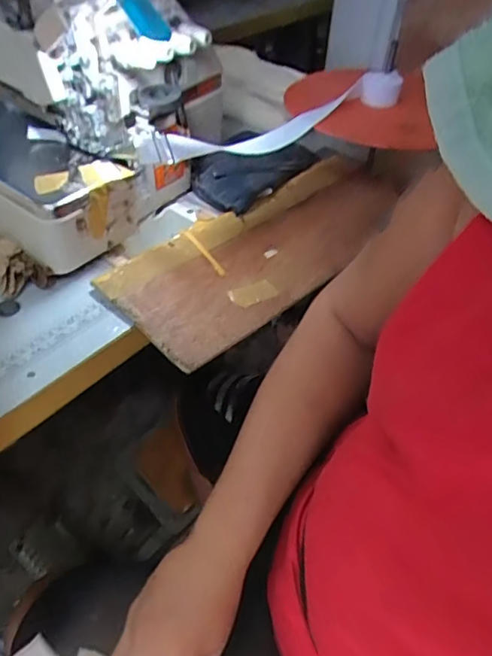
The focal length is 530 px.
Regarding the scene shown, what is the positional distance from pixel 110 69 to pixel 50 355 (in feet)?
0.937

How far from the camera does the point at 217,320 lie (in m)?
0.515

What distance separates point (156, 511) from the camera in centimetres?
105.2

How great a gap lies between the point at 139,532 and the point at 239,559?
2.241 feet

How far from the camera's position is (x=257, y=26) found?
4.813ft

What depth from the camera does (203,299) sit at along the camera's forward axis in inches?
20.87

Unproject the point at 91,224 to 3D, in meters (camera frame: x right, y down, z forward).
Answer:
(-0.151, -0.101, 0.512)

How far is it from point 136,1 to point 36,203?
0.200 m

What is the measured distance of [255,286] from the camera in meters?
0.553

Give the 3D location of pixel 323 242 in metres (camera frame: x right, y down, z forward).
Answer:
(0.090, -0.100, 0.616)

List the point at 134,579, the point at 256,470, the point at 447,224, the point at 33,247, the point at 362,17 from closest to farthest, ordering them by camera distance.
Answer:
1. the point at 447,224
2. the point at 256,470
3. the point at 33,247
4. the point at 134,579
5. the point at 362,17

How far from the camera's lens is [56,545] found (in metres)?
0.963

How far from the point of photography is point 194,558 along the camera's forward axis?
0.409 metres

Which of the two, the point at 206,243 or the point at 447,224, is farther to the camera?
the point at 206,243

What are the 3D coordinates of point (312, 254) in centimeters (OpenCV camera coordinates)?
(7.6, -8.4, 60.3)

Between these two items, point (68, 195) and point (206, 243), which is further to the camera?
point (206, 243)

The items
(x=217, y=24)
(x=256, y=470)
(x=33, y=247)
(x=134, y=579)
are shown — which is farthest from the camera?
(x=217, y=24)

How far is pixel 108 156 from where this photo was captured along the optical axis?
1.726 feet

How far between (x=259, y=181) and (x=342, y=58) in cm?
50.1

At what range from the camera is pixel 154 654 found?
0.367 meters

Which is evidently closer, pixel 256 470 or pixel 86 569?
pixel 256 470

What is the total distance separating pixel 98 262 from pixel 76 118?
144mm

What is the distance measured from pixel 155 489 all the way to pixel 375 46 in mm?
971
